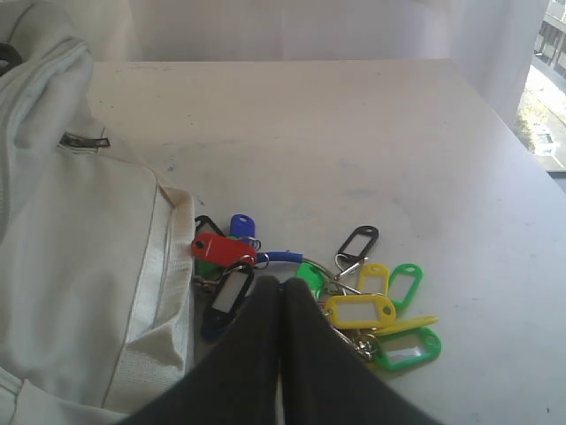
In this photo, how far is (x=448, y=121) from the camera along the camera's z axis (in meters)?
0.518

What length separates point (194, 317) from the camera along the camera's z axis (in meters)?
0.298

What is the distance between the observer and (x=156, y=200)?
1.121 feet

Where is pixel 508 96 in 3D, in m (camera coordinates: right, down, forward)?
(0.397, -0.169, 0.768)

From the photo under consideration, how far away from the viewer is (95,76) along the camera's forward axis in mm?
652

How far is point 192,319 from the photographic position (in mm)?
291

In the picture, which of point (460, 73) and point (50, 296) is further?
point (460, 73)

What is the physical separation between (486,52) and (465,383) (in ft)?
2.049

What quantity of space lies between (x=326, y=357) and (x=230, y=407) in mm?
23

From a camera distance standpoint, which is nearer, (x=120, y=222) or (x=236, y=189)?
(x=120, y=222)

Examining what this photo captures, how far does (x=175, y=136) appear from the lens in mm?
505

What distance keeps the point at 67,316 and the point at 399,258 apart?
23.2 centimetres

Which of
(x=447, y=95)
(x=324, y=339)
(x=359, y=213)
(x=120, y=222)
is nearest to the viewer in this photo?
(x=324, y=339)

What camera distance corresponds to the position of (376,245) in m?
0.354

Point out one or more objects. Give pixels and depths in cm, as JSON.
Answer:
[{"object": "table", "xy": [309, 133], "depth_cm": 50.4}, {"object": "bag", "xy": [80, 266], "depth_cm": 26.4}, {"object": "key tags", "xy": [358, 310], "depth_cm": 29.2}]

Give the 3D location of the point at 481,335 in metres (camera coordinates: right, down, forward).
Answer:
(0.130, 0.091, 0.285)

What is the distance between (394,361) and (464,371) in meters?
0.041

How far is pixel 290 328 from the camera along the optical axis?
0.296 ft
